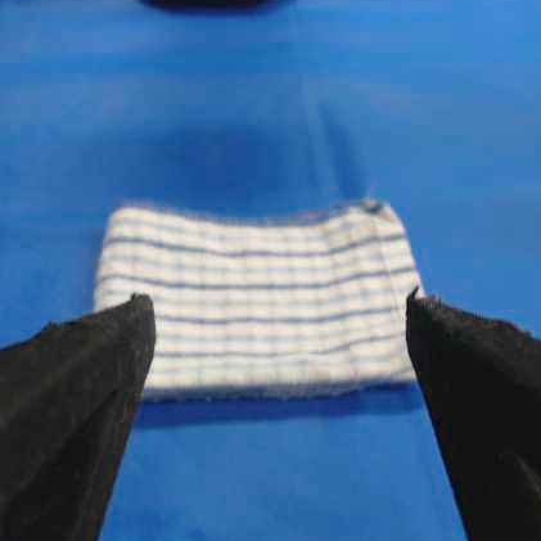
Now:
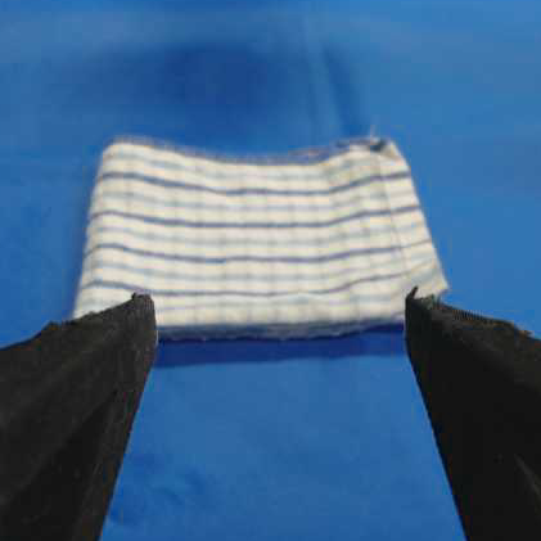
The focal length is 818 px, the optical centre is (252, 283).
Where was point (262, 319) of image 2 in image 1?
[264, 380]
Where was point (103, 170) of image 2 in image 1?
[110, 235]
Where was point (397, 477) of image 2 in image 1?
[398, 535]
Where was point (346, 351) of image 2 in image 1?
[346, 410]
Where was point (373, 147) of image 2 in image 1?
[370, 209]
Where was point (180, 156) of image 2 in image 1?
[184, 220]
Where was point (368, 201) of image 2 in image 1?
[366, 262]
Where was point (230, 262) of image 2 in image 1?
[233, 324]
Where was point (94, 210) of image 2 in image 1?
[101, 273]
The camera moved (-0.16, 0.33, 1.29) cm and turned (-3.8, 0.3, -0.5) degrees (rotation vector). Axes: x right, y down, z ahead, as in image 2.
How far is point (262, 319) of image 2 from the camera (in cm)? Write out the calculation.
In image 1: (264, 380)
Lens distortion: small
With the camera's turn undone = (264, 380) rotated by (3.8, -0.3, 0.5) degrees = (259, 325)
Disparity in y = 325 - 319 = 6 px, too small to triangulate
Depth ~ 40.4 cm
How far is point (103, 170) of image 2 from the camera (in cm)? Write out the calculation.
In image 1: (110, 235)
Lens distortion: small
With the camera's turn undone = (110, 235) rotated by (3.8, -0.3, 0.5) degrees = (105, 179)
Disparity in y = 179 - 170 = 9 px, too small to triangulate
Depth ~ 46.9 cm
